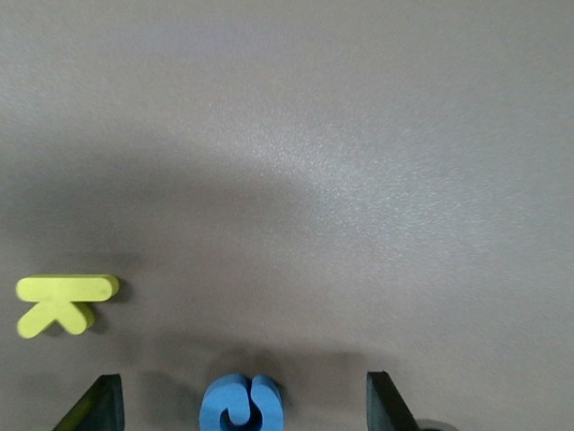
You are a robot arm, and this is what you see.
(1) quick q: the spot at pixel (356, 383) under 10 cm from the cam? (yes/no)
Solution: no
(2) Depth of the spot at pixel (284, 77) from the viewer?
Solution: approx. 15.0 cm
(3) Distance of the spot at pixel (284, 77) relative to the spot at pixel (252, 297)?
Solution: approx. 8.1 cm
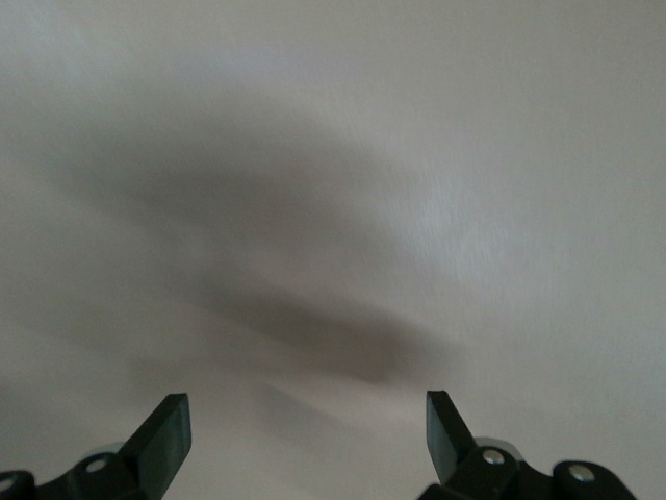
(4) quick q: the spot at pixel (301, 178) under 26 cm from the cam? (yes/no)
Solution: yes
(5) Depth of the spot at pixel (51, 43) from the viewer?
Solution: approx. 15.8 cm
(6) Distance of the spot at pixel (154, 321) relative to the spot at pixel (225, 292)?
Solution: approx. 3.4 cm
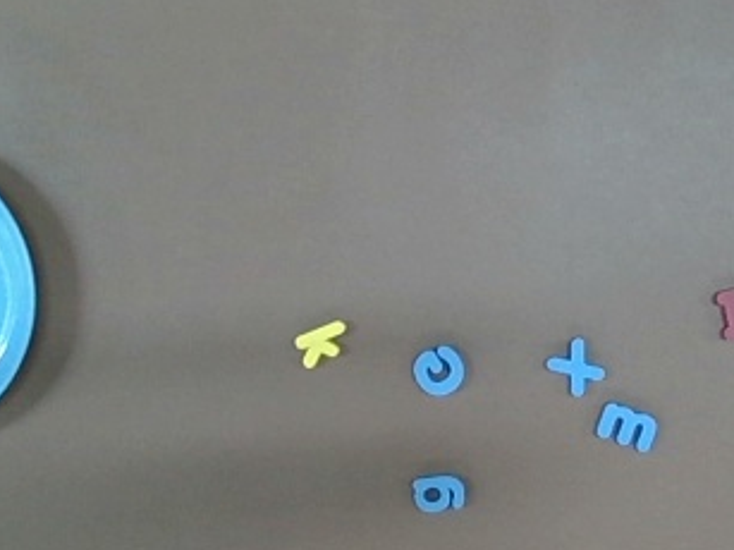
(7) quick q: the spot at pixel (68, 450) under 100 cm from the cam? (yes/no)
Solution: yes
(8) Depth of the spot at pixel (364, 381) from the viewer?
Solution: approx. 61.1 cm
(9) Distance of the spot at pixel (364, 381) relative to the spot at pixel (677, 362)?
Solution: approx. 20.4 cm
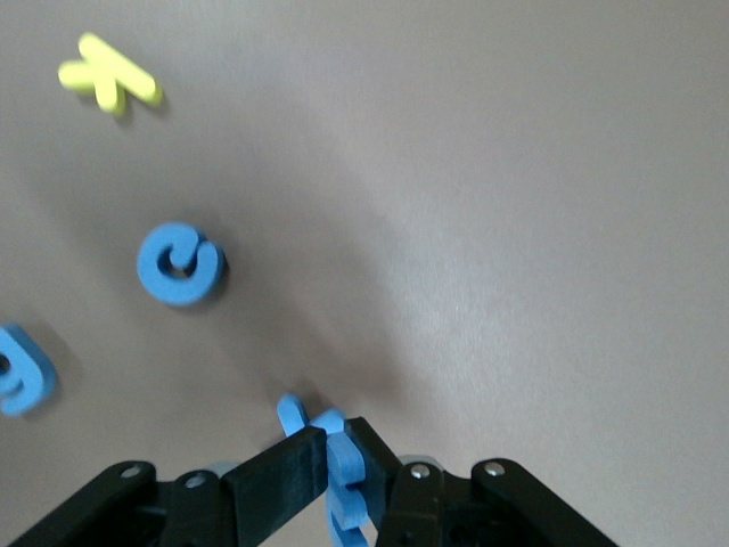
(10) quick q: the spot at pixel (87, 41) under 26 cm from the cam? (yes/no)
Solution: yes
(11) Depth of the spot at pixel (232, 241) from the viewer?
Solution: approx. 18.2 cm
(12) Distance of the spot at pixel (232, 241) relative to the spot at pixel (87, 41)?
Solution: approx. 9.3 cm
